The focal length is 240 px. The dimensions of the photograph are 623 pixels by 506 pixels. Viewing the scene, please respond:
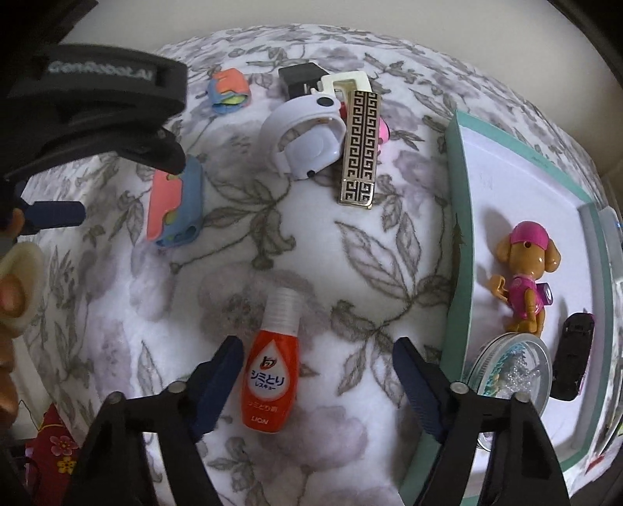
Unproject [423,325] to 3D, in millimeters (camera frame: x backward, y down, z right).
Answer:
(-128, 30, 63)

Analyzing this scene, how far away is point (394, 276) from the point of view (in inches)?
5.37

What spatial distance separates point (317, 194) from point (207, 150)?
0.106 m

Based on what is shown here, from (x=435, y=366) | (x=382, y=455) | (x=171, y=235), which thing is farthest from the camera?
(x=171, y=235)

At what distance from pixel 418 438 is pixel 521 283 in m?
0.113

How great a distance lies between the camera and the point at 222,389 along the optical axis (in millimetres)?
80

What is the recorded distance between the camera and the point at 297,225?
0.478 feet

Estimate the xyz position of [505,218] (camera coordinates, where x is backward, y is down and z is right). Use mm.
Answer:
(-143, -45, 151)

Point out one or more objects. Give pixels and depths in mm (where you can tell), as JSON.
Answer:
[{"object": "gold patterned bar", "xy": [360, 148], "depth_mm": 128}, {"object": "round tin", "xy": [510, 366], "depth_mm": 91}, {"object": "red Lion bottle", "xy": [273, 374], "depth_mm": 105}, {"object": "black car", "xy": [574, 354]}, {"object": "teal tray", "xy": [461, 234], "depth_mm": 124}]

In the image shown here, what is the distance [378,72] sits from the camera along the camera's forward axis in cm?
19.7

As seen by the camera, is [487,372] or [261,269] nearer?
[487,372]

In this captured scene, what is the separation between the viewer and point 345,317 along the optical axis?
0.428ft

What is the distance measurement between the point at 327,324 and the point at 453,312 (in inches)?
2.85

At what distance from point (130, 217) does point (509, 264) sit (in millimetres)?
289

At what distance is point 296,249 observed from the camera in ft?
0.465

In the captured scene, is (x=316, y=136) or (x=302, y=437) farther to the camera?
(x=316, y=136)

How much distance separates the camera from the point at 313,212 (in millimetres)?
148

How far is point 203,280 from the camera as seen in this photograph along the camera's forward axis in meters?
0.138
